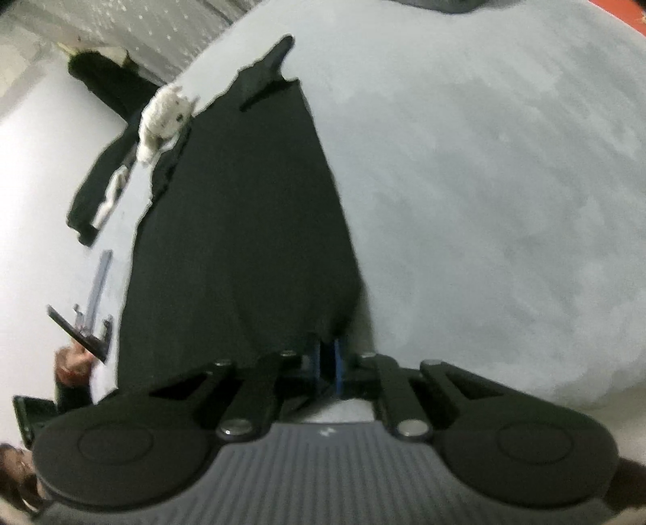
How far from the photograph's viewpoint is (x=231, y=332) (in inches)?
10.10

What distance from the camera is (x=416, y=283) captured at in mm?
176

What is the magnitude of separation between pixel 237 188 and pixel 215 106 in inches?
13.62

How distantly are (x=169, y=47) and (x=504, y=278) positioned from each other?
113.21 inches

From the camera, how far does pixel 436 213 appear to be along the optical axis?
18.3 cm

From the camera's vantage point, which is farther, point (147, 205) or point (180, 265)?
point (147, 205)

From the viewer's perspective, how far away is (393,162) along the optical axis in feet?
0.72

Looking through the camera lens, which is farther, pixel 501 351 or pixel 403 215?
pixel 403 215

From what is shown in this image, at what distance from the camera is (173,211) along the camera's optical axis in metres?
0.45

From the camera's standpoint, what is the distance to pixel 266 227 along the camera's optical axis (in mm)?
275

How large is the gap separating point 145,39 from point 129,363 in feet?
8.96

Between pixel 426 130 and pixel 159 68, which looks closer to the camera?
pixel 426 130

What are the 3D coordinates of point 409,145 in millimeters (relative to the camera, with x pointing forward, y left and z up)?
(214, -65, 94)

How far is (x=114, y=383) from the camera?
16.28 inches

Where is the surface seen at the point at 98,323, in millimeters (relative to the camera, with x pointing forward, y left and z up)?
(573, 558, -138)

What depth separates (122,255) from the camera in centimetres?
58.8

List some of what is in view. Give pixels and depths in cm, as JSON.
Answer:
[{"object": "white fluffy toy", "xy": [161, 117], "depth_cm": 62.2}]

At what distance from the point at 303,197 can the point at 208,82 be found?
2.387 ft
